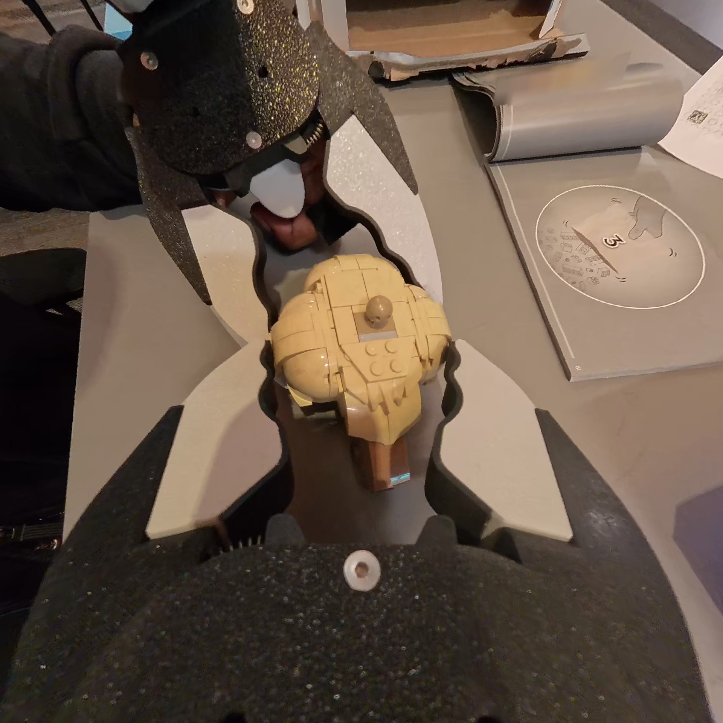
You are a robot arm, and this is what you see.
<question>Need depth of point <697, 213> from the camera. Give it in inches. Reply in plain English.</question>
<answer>Point <697, 213> sits about 8.7 inches away.</answer>
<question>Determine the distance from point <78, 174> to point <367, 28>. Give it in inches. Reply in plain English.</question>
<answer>Approximately 13.6 inches.</answer>
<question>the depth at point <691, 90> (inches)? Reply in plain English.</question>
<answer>It's roughly 10.3 inches from the lens.</answer>
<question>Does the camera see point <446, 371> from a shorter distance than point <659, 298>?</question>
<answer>Yes.</answer>
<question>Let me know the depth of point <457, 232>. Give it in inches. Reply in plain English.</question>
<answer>8.8 inches, roughly.</answer>
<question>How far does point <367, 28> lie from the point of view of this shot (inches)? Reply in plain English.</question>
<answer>Depth: 13.5 inches.</answer>
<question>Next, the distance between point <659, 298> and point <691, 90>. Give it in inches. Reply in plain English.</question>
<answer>My estimate is 8.8 inches.</answer>
